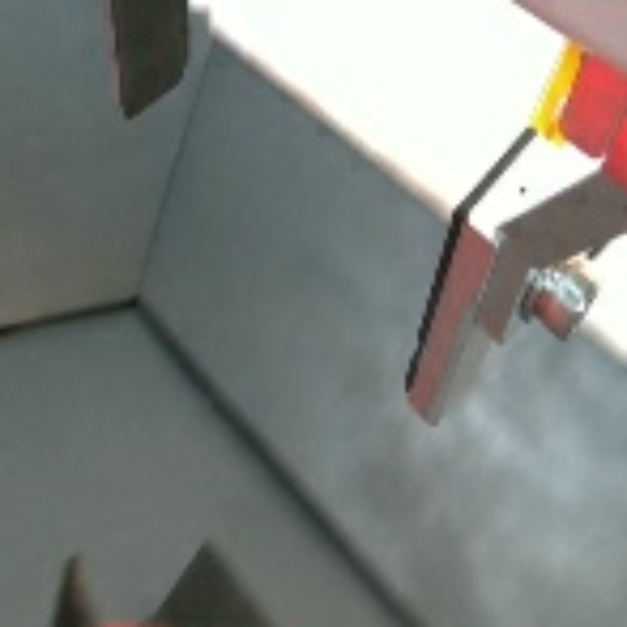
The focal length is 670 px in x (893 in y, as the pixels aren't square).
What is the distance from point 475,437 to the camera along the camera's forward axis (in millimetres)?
474

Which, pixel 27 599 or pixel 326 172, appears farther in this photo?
pixel 326 172

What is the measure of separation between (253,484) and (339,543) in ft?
0.219

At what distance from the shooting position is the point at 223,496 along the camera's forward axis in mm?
447

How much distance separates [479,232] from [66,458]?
0.360m

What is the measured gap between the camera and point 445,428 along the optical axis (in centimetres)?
47.8

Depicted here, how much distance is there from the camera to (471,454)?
470 millimetres

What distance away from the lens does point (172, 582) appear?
0.377 metres

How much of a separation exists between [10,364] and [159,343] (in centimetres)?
12.9

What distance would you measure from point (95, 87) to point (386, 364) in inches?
11.29

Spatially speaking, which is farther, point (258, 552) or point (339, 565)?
point (339, 565)

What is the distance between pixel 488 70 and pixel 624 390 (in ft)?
0.796

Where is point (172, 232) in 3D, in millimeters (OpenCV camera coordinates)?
(-122, -53, 573)

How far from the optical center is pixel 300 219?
560 mm

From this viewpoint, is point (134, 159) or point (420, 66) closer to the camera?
point (134, 159)

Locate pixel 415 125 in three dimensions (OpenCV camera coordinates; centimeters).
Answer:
(9.4, -13.1, 64.4)

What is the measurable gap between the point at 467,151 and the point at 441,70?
0.195ft

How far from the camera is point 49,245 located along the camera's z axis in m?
0.487

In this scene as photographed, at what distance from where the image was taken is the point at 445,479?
0.464 meters

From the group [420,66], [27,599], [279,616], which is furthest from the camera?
[420,66]

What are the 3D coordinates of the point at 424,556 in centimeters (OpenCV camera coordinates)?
(7.2, 12.1, 44.7)

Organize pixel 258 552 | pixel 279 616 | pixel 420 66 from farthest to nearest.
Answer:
pixel 420 66 > pixel 258 552 > pixel 279 616

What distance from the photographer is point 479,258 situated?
0.343 feet
